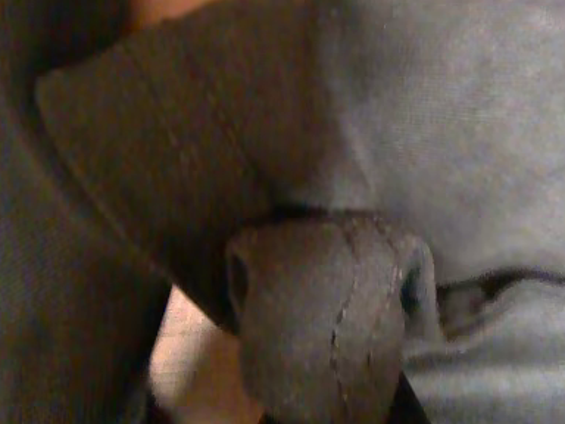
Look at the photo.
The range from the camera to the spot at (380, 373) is 8 cm.
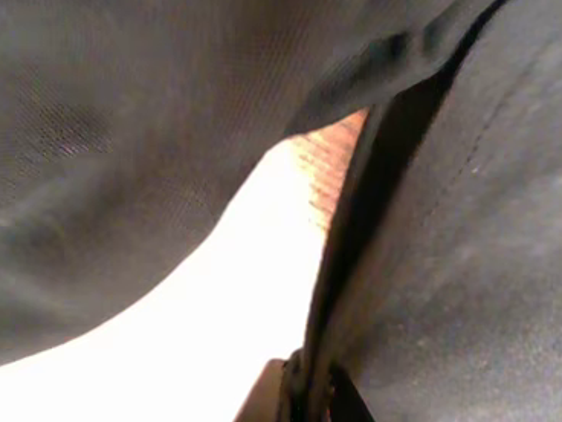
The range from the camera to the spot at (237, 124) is 11 cm.
